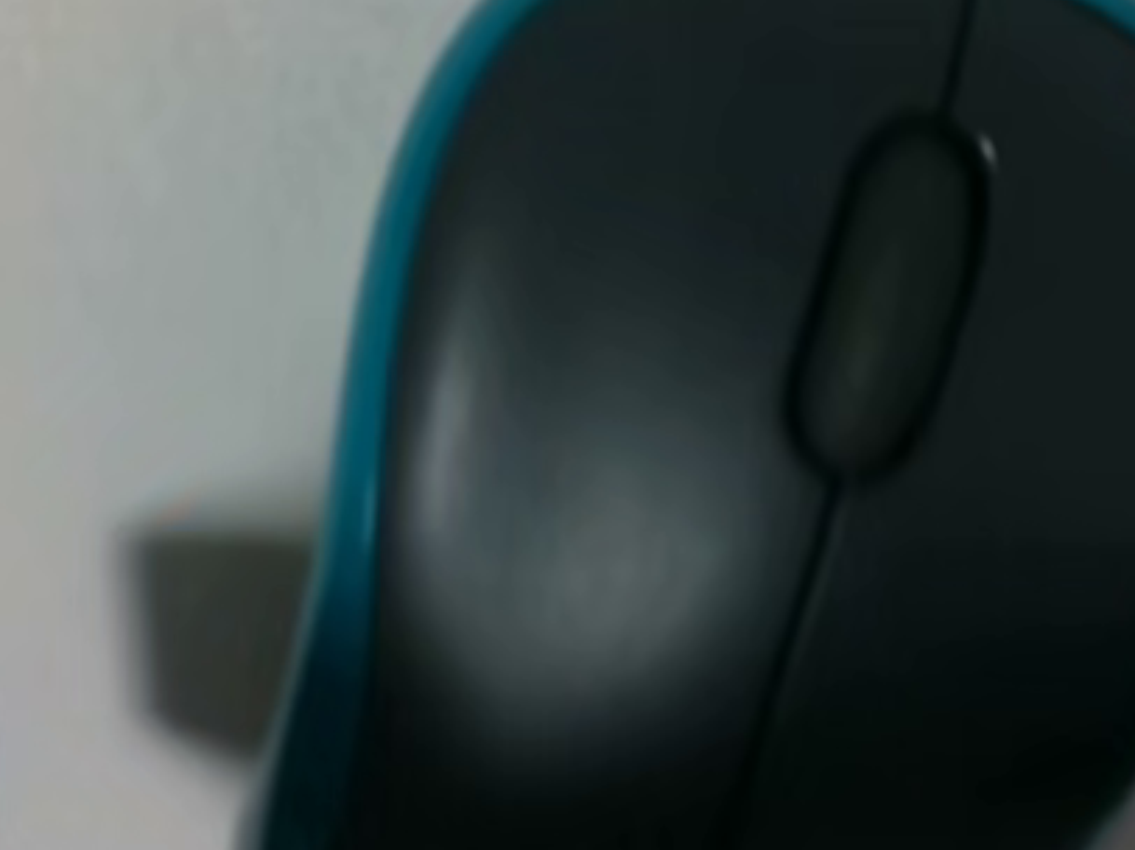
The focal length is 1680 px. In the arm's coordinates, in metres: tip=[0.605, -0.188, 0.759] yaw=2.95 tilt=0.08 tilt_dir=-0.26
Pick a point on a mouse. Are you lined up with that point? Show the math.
Mouse: at (789, 448)
Going straight down, the gripper lands at: (624, 750)
Offset right in the picture ~ 0.009 m
Offset up in the picture ~ 0.031 m
Picture right, in the arm's axes = (cos(yaw), sin(yaw)) = (cos(2.95), sin(2.95)) = (-0.982, 0.190)
Picture up, in the arm's axes = (-sin(yaw), cos(yaw)) = (-0.190, -0.982)
Move = offset right * picture right + offset up * picture up = 0.009 * (-0.982, 0.190) + 0.031 * (-0.190, -0.982) = (-0.015, -0.029) m
New position = tip + move = (0.605, -0.188) + (-0.015, -0.029) = (0.590, -0.217) m
Length of the move = sqrt((-0.015)**2 + (-0.029)**2) = 0.033 m
Lined up (within 0.02 m)? 0.033 >= 0.02, so no
